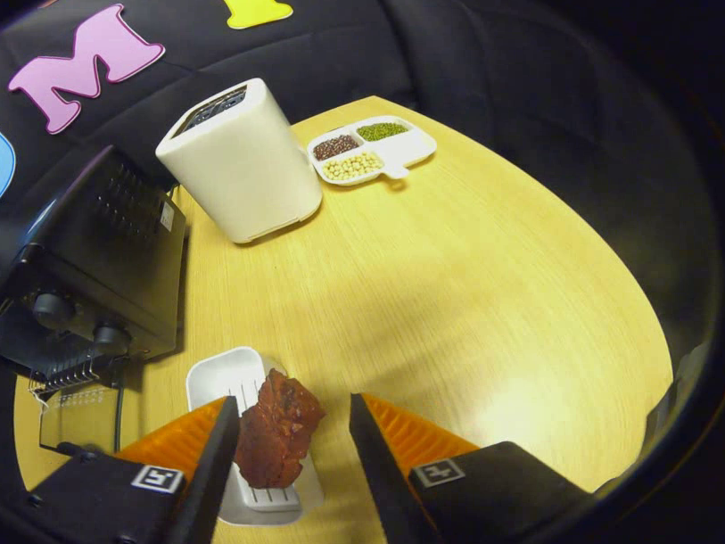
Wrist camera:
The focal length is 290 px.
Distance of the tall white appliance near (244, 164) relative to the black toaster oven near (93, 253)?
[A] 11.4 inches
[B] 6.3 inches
[B]

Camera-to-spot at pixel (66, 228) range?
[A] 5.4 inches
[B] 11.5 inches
[A]

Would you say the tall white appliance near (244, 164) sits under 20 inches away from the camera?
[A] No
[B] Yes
[B]

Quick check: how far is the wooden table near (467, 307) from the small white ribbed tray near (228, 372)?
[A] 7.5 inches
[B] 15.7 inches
[A]

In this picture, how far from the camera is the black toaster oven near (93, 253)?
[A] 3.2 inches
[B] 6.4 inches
[B]

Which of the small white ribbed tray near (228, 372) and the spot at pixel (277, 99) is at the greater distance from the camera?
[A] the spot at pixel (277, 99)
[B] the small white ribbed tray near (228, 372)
[A]

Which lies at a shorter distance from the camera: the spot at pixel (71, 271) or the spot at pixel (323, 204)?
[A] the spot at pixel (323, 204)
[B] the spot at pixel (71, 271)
[B]

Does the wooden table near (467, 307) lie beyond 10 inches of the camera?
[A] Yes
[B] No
[B]

